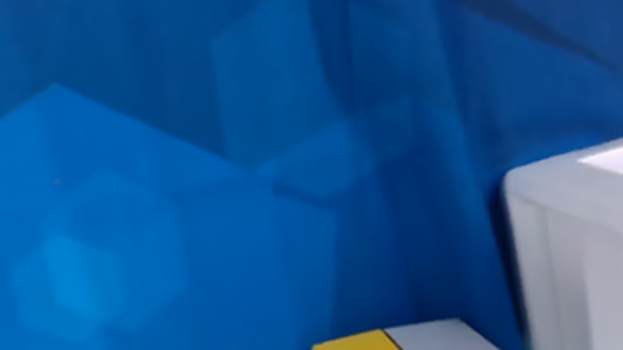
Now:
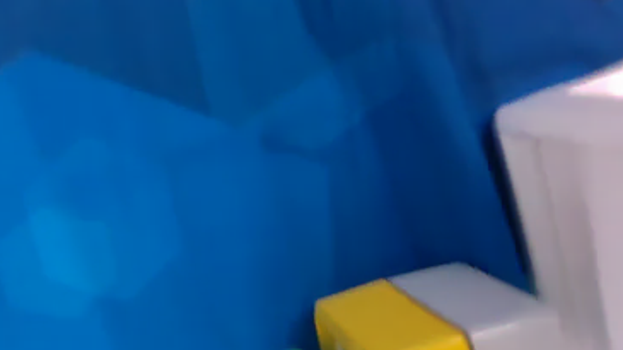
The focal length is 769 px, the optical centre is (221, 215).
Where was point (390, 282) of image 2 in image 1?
[386, 334]
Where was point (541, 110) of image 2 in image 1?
[549, 179]
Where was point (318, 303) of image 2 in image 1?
[314, 348]
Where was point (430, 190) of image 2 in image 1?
[434, 246]
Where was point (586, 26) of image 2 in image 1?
[602, 96]
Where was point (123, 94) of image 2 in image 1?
[142, 137]
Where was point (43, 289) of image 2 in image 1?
[53, 315]
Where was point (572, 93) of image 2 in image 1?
[579, 165]
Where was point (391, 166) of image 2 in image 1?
[397, 220]
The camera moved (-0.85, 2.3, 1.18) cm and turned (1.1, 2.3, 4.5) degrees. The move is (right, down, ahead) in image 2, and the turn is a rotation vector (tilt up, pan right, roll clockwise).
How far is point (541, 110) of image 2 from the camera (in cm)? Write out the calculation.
In image 1: (549, 179)
Lens distortion: small
Without the rotation = (549, 179) rotated by (-1.1, -2.3, -4.5) degrees = (510, 170)
Disparity in y = 170 − 110 = 60 px
Pixels from centre = 170 − 215 = -45 px
Depth = (focal length × move down − pixels from centre × move ahead) / disparity = (769 × 2.3 − (-45) × 1.18) / 60 = (1768.7 − (-53.1)) / 60 = 1821.8 / 60 = 30.4 cm
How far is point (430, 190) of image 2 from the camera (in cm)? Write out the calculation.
In image 1: (434, 246)
Lens distortion: small
Without the rotation = (434, 246) rotated by (-1.1, -2.3, -4.5) degrees = (404, 245)
Disparity in y = 245 − 190 = 55 px
Pixels from centre = 245 − 215 = 30 px
Depth = (focal length × move down − pixels from centre × move ahead) / disparity = (769 × 2.3 − 30 × 1.18) / 55 = (1768.7 − 35.4) / 55 = 1733.3 / 55 = 31.5 cm
